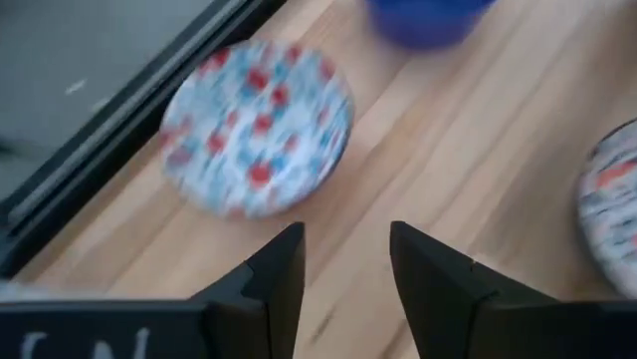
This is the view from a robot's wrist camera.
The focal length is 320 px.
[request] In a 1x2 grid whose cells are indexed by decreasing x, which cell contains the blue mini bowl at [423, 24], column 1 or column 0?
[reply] column 0
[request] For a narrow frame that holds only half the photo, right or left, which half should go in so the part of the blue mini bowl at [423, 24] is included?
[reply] right
